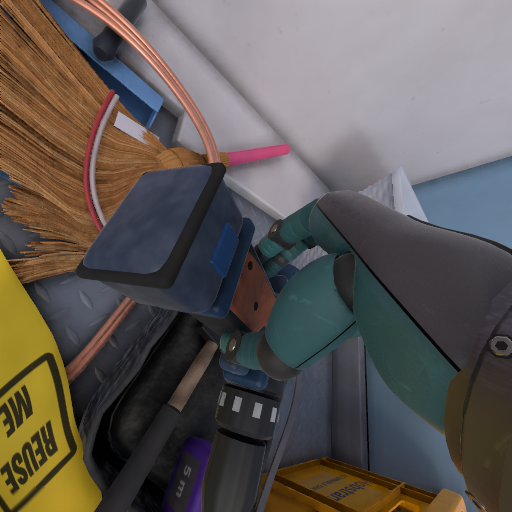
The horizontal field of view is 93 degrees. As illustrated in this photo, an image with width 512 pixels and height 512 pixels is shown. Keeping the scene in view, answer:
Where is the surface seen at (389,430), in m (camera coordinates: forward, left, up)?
(0.591, -0.325, -0.425)

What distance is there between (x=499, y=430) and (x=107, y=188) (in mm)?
354

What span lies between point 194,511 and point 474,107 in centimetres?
80.5

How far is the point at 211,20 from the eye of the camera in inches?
16.44

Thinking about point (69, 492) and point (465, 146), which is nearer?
point (69, 492)

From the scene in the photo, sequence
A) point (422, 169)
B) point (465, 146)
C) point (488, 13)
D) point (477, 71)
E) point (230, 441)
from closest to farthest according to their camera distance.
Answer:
point (230, 441)
point (488, 13)
point (477, 71)
point (465, 146)
point (422, 169)

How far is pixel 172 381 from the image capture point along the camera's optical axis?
0.980 ft

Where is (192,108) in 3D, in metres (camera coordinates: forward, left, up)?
(0.350, 0.092, 0.213)

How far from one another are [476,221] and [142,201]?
789 millimetres

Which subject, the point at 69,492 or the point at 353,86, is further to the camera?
the point at 353,86

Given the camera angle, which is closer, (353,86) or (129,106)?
(129,106)

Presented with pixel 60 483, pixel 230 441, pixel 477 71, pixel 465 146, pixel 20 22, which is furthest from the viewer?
pixel 465 146

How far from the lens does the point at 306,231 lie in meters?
0.142

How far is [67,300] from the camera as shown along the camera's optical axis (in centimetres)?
28.3

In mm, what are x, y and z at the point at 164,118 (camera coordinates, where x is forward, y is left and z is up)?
(416, 157, 236)

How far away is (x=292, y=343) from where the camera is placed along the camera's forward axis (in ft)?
0.292

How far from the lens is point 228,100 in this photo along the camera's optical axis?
1.640 ft

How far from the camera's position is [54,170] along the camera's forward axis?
0.262m

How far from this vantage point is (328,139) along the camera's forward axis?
62.2 cm

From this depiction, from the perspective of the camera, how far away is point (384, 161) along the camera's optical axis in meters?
0.669

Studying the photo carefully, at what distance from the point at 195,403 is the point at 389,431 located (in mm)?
542

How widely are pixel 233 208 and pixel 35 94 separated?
1.013 ft

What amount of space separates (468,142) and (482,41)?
0.241 meters
